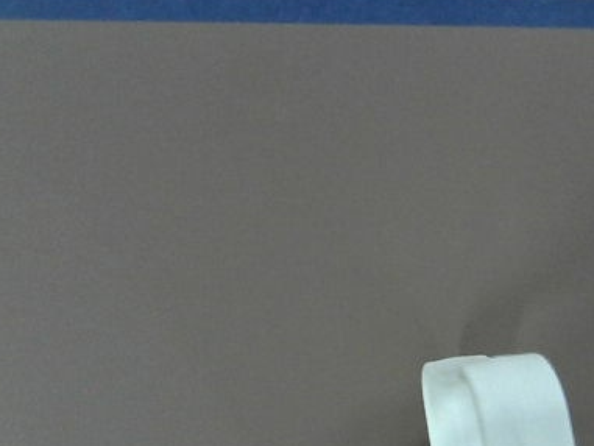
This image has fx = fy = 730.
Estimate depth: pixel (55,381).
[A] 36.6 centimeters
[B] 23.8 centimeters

[B] 23.8 centimeters

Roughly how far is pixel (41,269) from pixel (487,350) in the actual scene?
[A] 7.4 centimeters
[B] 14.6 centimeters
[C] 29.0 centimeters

[B] 14.6 centimeters

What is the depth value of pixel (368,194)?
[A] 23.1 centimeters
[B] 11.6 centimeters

[A] 23.1 centimeters

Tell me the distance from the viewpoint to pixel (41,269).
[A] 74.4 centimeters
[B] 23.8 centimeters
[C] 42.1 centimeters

[B] 23.8 centimeters

